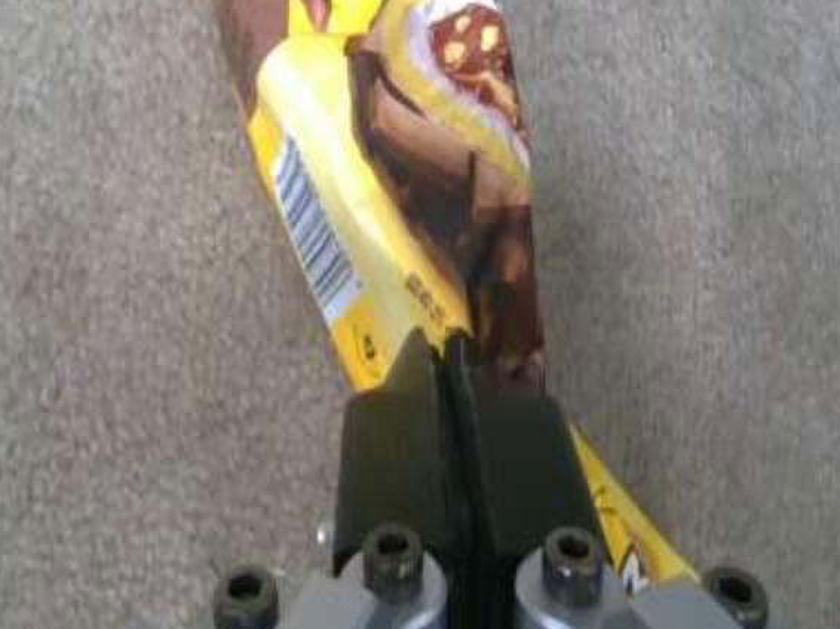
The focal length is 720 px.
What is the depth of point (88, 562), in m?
0.17
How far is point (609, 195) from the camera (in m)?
0.21
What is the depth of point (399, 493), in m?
0.11
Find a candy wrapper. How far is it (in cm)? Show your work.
Location: (367, 45)
Edge pixels: (249, 139), (515, 78)
Apparent span = √((515 - 249)² + (139 - 78)²) = 273 px
Real span ≈ 6.3 cm
Distance from the camera = focal length · real span / apparent span = 720 · 6.3 / 273 = 16.6 cm
